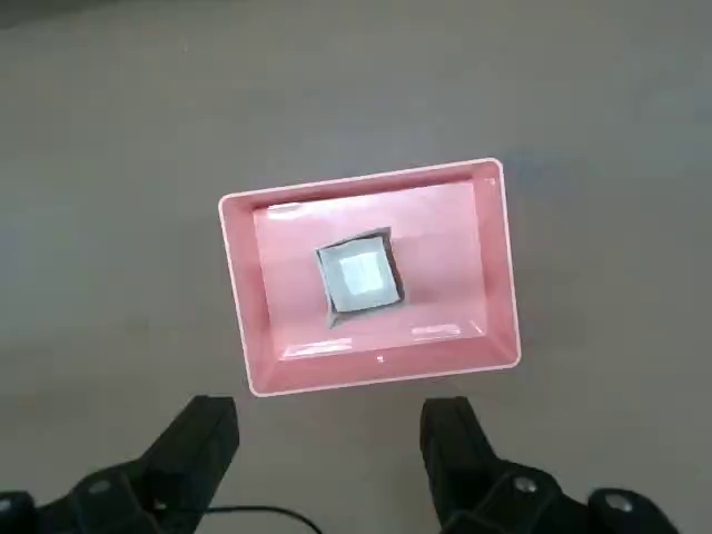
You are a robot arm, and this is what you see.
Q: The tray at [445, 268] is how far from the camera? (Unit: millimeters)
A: 584 millimeters.
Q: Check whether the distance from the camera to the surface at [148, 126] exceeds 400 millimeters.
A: Yep.
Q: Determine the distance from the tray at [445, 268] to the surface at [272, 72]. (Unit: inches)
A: 13.6 inches.
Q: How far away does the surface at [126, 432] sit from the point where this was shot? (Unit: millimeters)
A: 630 millimeters.
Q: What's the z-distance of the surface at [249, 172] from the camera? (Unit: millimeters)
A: 579 millimeters.
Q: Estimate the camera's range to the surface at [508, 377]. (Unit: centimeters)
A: 60.1 centimeters.
